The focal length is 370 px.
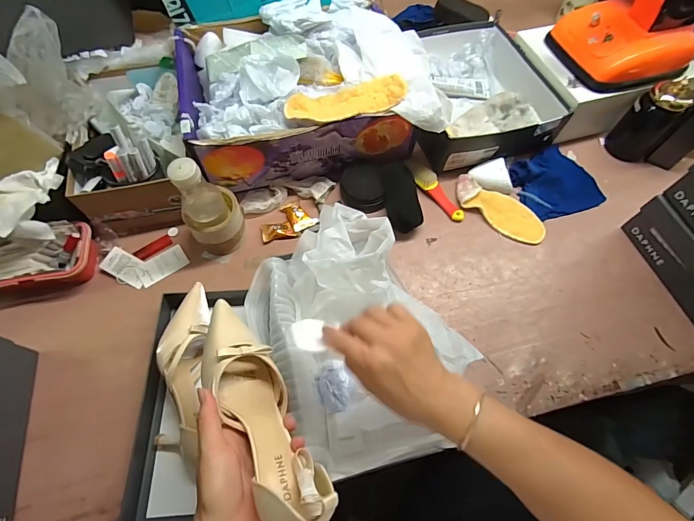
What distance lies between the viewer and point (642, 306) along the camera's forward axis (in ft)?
2.023

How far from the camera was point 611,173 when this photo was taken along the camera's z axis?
740 millimetres

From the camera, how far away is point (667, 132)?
2.263ft

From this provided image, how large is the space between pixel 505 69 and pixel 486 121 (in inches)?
6.42

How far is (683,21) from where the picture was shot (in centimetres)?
62.3

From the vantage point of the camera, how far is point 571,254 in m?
0.658

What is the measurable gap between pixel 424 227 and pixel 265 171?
0.302m

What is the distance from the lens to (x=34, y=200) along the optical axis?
0.534 m

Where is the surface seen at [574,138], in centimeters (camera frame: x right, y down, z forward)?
(45.0, -24.3, 74.0)

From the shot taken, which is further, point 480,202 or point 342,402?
point 480,202

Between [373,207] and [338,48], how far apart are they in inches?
11.16

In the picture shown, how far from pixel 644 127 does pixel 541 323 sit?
43.3 cm

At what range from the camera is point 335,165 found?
700 mm

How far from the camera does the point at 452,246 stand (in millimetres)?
665

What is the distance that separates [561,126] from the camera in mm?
703

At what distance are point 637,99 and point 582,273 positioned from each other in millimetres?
339

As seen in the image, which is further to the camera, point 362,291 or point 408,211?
point 408,211

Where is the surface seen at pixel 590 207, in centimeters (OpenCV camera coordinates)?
(45.0, -9.9, 69.9)

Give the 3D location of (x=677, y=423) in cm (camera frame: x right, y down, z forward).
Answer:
(71.7, 35.1, 84.4)

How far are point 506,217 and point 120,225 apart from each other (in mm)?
679

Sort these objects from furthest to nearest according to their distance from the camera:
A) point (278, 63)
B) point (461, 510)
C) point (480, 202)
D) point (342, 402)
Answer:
1. point (480, 202)
2. point (278, 63)
3. point (461, 510)
4. point (342, 402)

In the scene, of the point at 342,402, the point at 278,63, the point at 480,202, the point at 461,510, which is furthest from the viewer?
the point at 480,202

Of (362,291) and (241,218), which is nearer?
(362,291)
